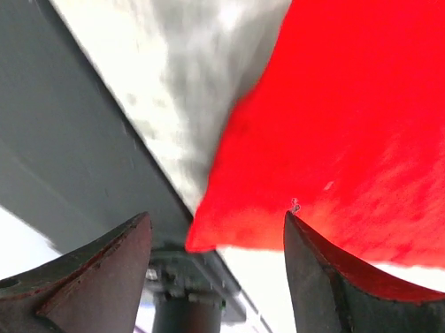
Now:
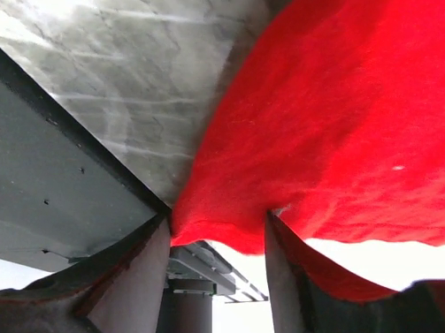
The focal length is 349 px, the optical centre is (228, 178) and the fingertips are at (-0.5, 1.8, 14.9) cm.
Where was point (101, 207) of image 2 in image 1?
[141, 198]
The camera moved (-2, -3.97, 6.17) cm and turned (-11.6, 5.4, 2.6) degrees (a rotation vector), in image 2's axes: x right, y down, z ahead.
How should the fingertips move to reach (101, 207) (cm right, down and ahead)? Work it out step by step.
Match in image 1: (141, 198)
Lens distortion: small
Corrected for the turn = (141, 198) rotated by (11.6, -5.4, -2.6) degrees = (104, 131)
Shift in y = 131 - 207 = -76 px
Pixels from centre = 131 - 178 = -47 px
Depth = (focal length * move down - pixels from centre * move ahead) / shift = (349 * (-3.97) - (-47) * 6.17) / (-76) = (-1385.53 - (-289.99)) / (-76) = -1095.54 / (-76) = 14.4 cm
Right of the camera = (x - centre x) * depth / focal length = (101 - 228) * 14.4 / 349 = -5.2 cm
Down from the camera = (y - centre y) * depth / focal length = (207 - 178) * 14.4 / 349 = 1.2 cm
Offset = (right, down, depth) - fingertips = (-5.2, 1.2, 14.4) - (-0.5, 1.8, 14.9) = (-4.7, -0.6, -0.5) cm
Would closing now pinch that exact spot? maybe
